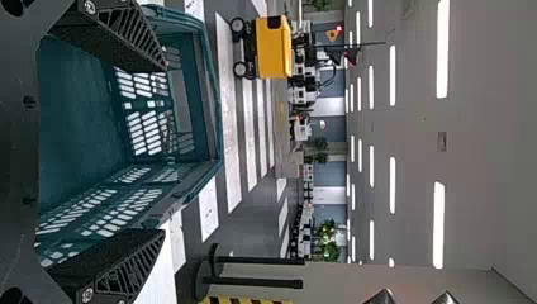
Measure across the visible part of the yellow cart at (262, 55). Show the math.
Actual size ≈ 70.1 cm
Endpoints: (260, 18), (264, 77)
Size in pixels = √((264 − 260)² + (77 − 18)²) = 59 px
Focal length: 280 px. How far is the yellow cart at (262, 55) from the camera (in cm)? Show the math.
Distance from the camera = focal length × actual size ÷ size in pixels = 280 × 70.1 ÷ 59 = 332.7 cm
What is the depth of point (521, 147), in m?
2.247
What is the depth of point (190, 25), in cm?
32.1
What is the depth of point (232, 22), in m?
3.335
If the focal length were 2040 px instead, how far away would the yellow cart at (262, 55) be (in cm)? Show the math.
Distance from the camera = focal length × actual size ÷ size in pixels = 2040 × 70.1 ÷ 59 = 2423.8 cm
